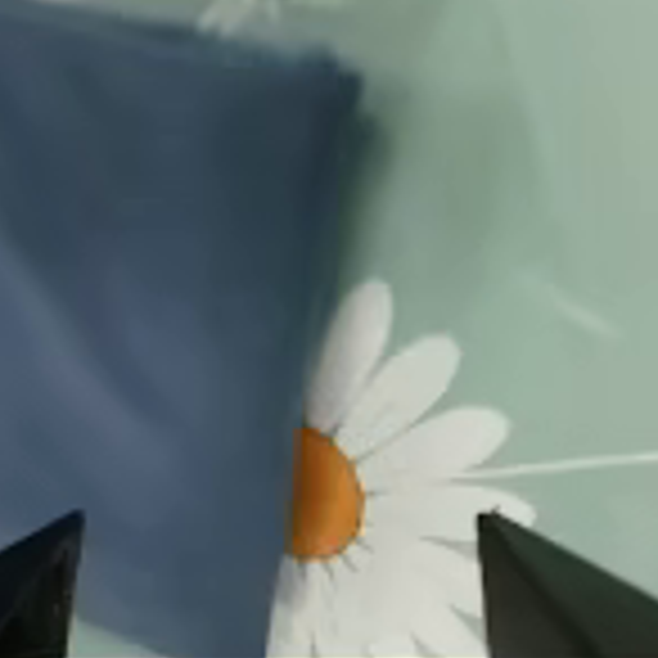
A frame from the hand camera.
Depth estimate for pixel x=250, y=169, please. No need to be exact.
around 24 cm
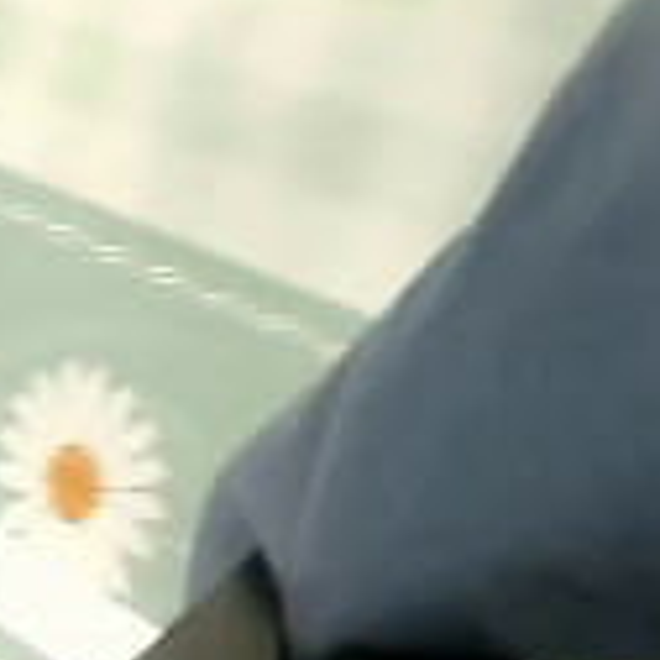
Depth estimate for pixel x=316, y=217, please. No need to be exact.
around 51 cm
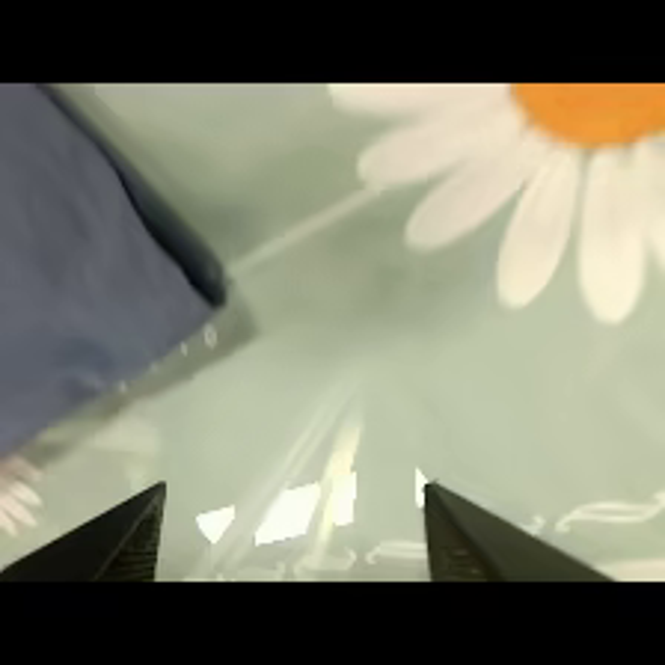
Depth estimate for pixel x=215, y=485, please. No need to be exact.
around 28 cm
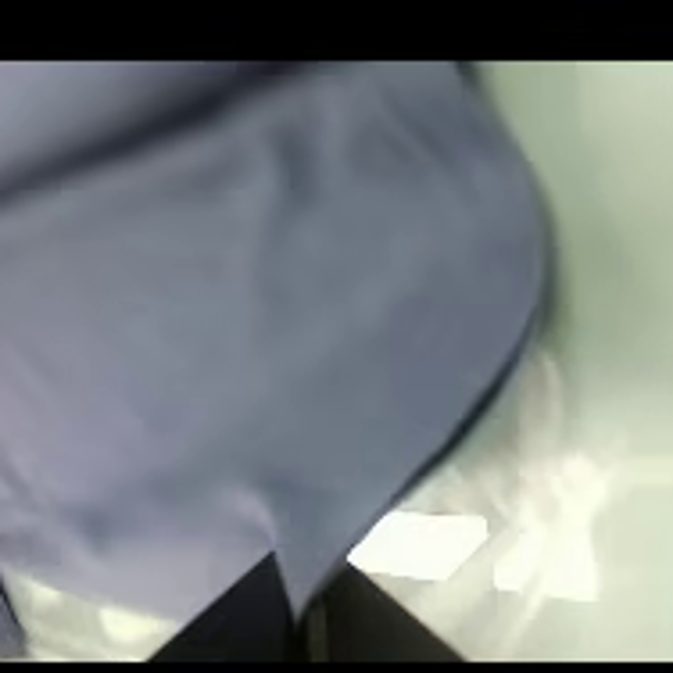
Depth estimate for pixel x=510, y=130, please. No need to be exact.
around 19 cm
